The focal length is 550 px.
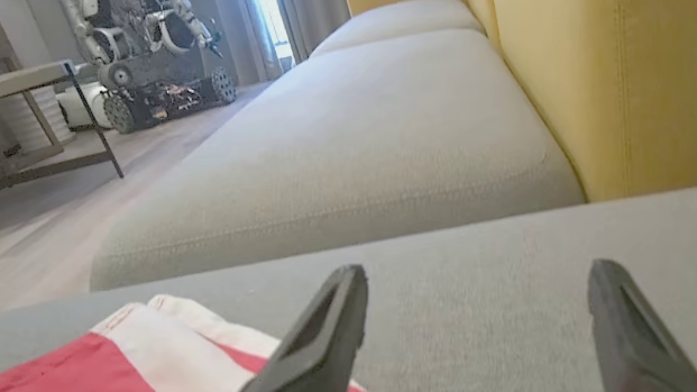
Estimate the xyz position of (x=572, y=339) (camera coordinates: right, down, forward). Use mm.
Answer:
(100, 65, 232)

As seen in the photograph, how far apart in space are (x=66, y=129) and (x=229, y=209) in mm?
3245

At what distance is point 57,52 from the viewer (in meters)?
3.956

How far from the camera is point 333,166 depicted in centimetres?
64.9

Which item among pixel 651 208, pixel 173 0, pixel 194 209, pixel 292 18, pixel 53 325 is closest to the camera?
pixel 651 208

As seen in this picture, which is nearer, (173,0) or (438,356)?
(438,356)

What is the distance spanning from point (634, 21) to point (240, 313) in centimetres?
38.4

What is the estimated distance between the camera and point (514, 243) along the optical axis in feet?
1.109

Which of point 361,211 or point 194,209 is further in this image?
point 194,209

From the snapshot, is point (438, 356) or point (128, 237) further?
point (128, 237)

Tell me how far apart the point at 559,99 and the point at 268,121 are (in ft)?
1.469

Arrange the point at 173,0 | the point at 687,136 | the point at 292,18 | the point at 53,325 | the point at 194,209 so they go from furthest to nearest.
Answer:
the point at 292,18
the point at 173,0
the point at 194,209
the point at 687,136
the point at 53,325

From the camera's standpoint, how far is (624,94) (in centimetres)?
47.0

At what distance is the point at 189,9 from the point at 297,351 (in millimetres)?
3625

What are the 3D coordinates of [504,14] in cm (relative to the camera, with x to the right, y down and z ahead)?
(33.5, -39.5, 118.2)

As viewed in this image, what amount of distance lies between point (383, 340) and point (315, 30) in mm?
3691

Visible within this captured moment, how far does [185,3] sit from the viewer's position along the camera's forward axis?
11.270 feet

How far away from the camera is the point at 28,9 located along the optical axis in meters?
3.848

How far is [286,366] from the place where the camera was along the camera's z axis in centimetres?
8.5

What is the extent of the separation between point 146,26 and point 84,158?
1.350 m

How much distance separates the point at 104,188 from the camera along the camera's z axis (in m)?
2.326

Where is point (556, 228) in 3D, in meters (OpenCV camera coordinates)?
(0.134, 0.021, 0.343)

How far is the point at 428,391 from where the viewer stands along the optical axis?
0.231 metres
